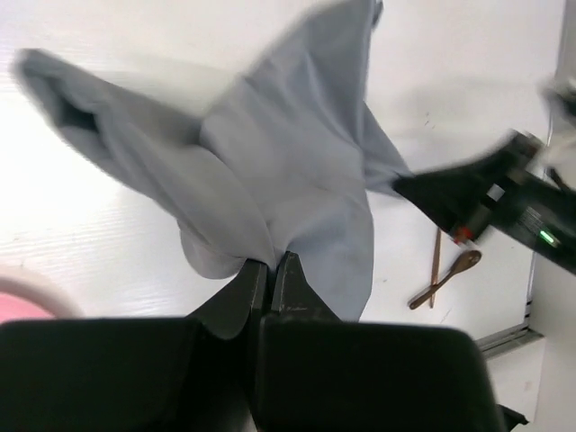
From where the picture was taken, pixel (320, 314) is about eight centimetres away.
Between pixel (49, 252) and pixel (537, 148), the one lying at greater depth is pixel (49, 252).
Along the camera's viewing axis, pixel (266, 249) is fifteen centimetres out.
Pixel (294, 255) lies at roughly fourteen centimetres from the camera.
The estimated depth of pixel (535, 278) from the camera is seventy-one centimetres.
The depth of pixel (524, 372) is seventy-four centimetres.
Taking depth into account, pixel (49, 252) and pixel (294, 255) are thirty-two centimetres apart.
